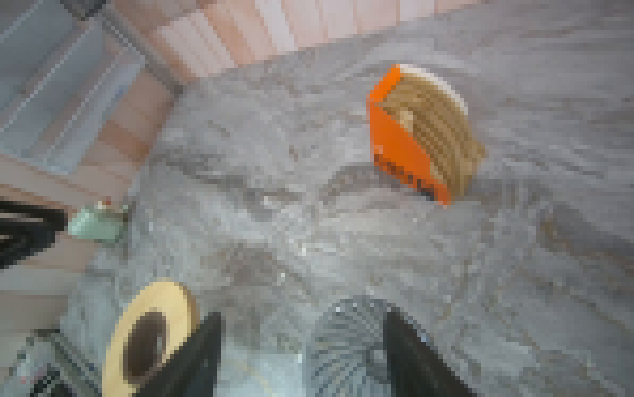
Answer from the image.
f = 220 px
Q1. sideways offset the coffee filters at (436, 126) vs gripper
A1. 14.5 cm right

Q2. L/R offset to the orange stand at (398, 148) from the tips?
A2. 11.4 cm right

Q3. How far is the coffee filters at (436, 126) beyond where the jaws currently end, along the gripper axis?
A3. 17.5 cm

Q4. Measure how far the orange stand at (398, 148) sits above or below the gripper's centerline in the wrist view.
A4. 1.9 cm up

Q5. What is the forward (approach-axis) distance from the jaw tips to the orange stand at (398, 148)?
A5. 18.7 cm

